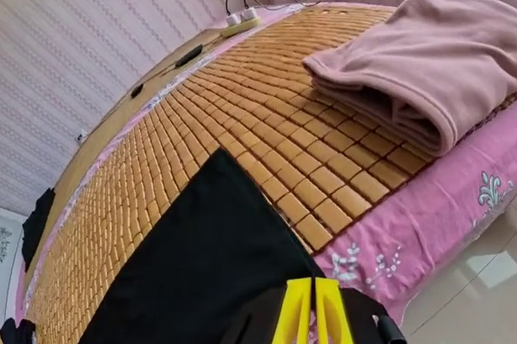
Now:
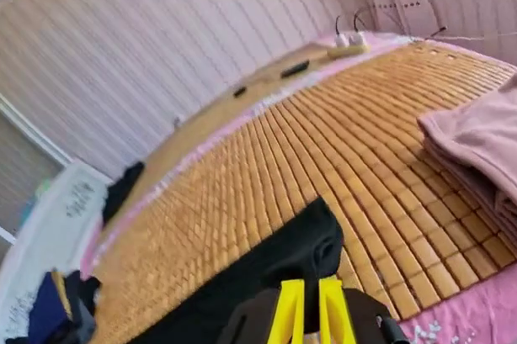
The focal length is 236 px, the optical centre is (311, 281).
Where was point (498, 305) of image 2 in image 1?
[418, 211]
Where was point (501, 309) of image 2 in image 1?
[423, 214]
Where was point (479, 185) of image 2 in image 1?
[373, 104]
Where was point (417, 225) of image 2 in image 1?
[315, 158]
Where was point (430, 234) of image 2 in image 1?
[330, 161]
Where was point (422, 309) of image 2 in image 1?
[335, 235]
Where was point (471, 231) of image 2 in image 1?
[372, 149]
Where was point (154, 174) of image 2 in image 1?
[63, 196]
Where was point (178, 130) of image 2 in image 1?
[82, 146]
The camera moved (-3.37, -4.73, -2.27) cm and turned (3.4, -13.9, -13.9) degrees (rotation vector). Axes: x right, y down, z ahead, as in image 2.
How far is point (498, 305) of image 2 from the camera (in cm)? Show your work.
In image 1: (418, 211)
Lens distortion: too large to triangulate
Depth ≈ 20.2 cm
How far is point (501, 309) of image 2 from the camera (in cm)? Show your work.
In image 1: (423, 214)
Lens distortion: too large to triangulate
Depth ≈ 20.0 cm
